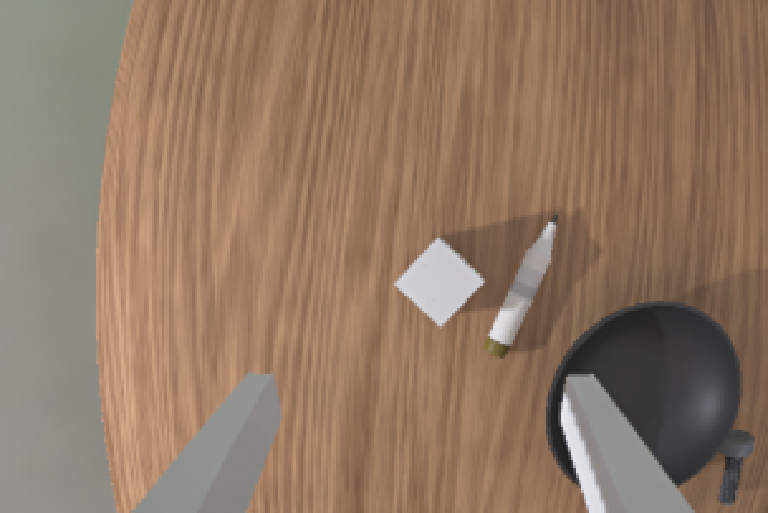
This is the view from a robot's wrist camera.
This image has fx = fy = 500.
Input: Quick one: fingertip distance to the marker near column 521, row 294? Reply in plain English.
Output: I'd put it at 221 mm.
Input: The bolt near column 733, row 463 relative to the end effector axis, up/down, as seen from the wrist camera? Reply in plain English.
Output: You need 202 mm down.
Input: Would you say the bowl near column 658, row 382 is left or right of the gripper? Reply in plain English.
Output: Easy: right.
